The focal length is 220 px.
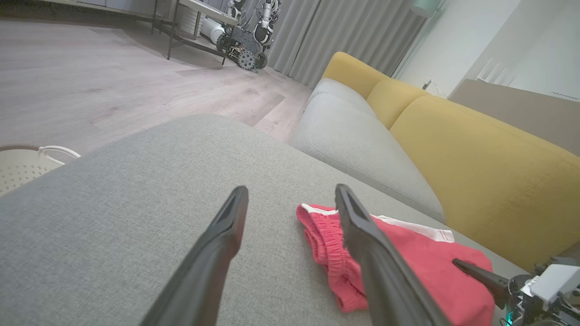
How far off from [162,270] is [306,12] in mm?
3842

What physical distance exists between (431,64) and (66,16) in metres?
3.20

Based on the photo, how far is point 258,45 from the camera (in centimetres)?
271.1

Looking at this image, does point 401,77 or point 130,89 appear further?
point 401,77

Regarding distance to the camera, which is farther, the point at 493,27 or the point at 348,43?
the point at 348,43

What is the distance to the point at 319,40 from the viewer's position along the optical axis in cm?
329.3

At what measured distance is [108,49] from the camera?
4.582 feet

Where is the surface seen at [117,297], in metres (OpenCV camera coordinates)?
(-0.134, 0.097, 0.167)

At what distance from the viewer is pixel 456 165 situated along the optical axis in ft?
2.79

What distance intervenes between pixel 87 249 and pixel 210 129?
29.3cm

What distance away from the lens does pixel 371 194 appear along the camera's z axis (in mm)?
482

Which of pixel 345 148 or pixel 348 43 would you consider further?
pixel 348 43

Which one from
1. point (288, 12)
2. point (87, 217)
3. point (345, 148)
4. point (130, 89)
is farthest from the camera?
point (288, 12)

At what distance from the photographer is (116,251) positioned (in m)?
0.19

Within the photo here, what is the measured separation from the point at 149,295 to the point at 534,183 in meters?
0.89

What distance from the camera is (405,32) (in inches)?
121.18

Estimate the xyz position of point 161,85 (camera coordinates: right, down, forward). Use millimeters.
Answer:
(-775, -530, 1322)

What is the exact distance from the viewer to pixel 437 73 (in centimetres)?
201.4

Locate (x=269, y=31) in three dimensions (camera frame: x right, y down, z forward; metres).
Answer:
(-0.237, -1.681, 2.596)

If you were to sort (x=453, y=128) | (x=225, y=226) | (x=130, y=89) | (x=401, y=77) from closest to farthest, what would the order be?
(x=225, y=226), (x=453, y=128), (x=130, y=89), (x=401, y=77)

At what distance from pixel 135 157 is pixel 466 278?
0.49 m

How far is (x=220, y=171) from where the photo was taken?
330mm

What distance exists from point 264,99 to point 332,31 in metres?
2.07
